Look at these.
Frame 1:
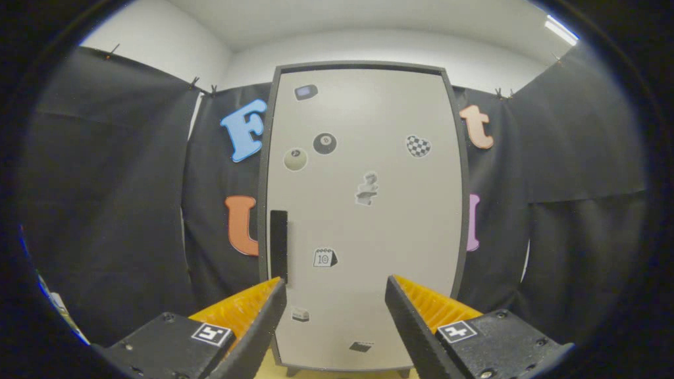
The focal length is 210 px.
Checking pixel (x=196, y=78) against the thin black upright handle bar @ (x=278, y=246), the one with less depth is the thin black upright handle bar @ (x=278, y=246).
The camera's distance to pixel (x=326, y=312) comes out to 14.4 inches.
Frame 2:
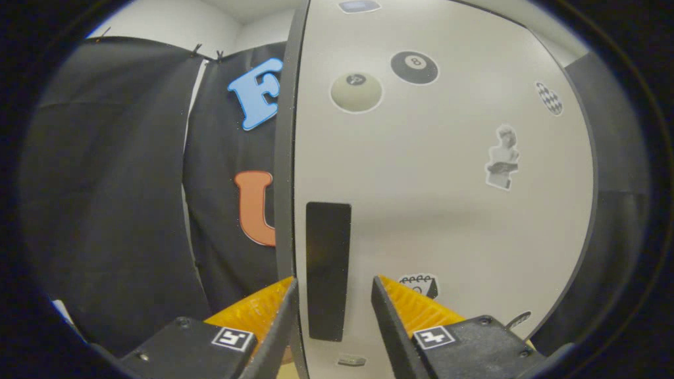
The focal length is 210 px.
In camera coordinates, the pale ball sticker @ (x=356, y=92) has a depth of 7.6 inches.
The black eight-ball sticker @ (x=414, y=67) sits 7.1 inches from the camera.
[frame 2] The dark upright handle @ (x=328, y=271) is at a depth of 7.7 inches.
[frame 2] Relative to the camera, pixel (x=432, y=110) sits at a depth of 7.1 inches.
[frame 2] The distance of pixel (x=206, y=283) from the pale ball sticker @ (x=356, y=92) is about 41.7 inches.
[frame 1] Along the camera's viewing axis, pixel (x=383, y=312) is 13.8 inches out.
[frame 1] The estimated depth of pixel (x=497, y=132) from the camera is 31.1 inches.
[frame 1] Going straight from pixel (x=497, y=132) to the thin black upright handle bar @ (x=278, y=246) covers 43.4 inches.
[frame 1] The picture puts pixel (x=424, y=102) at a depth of 15.2 inches.
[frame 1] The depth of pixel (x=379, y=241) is 14.5 inches.
